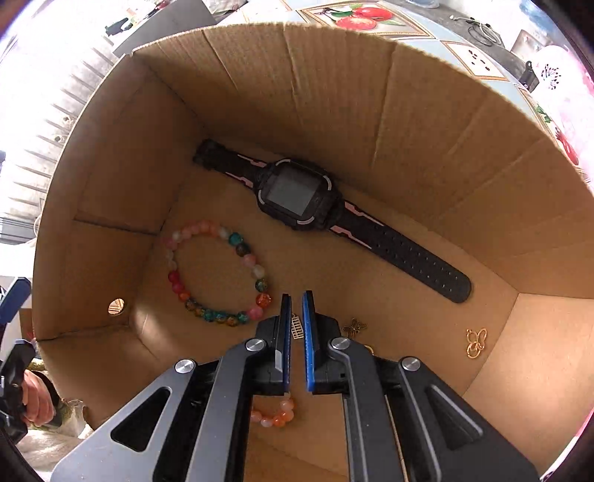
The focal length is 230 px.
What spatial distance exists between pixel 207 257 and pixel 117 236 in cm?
7.6

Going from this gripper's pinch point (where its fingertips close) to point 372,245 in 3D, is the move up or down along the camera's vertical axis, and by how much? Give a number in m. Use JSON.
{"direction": "up", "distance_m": 0.036}

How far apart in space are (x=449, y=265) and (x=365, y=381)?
0.110 meters

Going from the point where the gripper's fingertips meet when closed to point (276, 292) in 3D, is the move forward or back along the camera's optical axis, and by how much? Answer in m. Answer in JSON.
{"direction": "forward", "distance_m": 0.023}

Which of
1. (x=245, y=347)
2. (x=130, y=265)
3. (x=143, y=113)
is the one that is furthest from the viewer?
(x=130, y=265)

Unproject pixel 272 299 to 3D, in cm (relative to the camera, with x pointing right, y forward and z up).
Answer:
(-1.5, 15.2, -3.7)

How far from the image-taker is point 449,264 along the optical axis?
0.126 m

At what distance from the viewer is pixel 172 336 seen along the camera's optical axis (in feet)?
0.554

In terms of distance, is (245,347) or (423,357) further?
(423,357)

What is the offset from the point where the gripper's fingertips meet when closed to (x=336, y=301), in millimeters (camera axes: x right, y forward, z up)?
(27, 15, 0)

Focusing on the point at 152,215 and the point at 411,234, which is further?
the point at 152,215

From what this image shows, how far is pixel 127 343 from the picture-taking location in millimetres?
158

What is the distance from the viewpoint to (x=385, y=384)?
64 mm

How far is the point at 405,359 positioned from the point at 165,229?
198 mm

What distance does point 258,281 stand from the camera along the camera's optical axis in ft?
0.497

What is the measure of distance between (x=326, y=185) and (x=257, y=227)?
0.185ft

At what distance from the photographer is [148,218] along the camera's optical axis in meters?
0.160

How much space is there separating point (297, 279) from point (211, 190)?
0.099m

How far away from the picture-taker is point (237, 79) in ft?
0.291

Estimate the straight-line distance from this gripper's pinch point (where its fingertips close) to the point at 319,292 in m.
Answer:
0.024

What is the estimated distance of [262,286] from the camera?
0.151 meters

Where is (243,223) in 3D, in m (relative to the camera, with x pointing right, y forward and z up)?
(-0.037, 0.163, 0.016)

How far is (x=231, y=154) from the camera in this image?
0.550 feet

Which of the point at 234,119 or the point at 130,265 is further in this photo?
the point at 130,265

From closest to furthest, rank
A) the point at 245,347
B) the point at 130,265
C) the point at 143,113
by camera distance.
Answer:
the point at 245,347 < the point at 143,113 < the point at 130,265

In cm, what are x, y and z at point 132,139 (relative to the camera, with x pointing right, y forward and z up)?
(-10.9, 11.3, 7.2)

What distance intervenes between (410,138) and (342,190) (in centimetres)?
7.7
